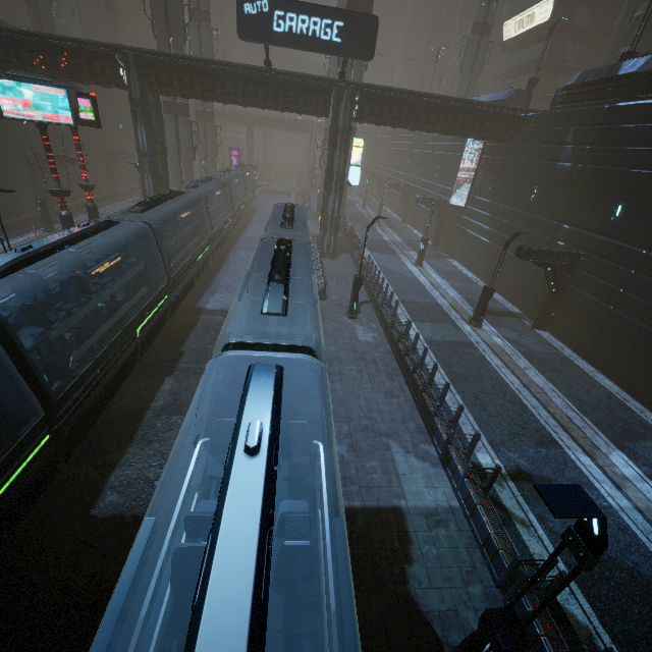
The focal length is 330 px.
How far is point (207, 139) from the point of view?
39969 millimetres

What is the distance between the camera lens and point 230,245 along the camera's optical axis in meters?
31.5

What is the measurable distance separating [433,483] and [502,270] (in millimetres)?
20310

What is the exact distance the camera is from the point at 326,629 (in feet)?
14.9

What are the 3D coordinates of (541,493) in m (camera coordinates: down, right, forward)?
(1.71, 2.20, 3.33)

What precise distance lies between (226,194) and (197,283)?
10221mm

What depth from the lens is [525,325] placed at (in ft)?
67.3

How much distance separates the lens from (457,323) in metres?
19.6

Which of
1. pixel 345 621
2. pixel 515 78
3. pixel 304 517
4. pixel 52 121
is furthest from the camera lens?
pixel 515 78

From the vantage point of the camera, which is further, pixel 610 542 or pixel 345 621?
pixel 610 542

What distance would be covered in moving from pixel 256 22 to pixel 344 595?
2453cm

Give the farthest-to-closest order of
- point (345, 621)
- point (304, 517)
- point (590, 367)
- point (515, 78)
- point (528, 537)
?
point (515, 78) > point (590, 367) > point (528, 537) > point (304, 517) > point (345, 621)

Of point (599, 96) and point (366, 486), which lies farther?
point (599, 96)

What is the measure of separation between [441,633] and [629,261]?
17.5 metres

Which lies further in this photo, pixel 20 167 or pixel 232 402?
pixel 20 167

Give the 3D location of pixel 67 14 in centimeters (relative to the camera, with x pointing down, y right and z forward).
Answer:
(-4550, -3775, 4766)

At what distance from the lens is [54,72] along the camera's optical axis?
2039 centimetres

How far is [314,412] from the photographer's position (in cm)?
710

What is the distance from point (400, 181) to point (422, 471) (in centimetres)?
4857

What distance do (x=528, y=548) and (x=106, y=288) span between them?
15.0 meters

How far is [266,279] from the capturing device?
10945 mm

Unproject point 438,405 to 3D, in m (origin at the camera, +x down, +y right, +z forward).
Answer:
(2.71, 3.81, 11.04)

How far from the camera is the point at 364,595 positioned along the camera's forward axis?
715cm
